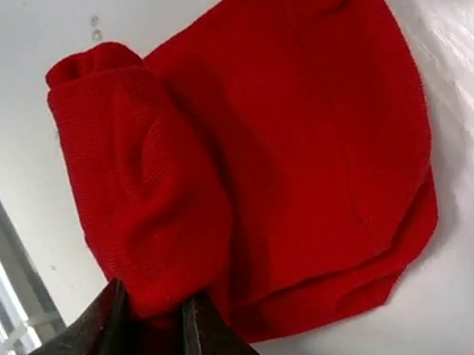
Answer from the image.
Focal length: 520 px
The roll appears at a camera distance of 5 inches.
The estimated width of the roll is 3 inches.
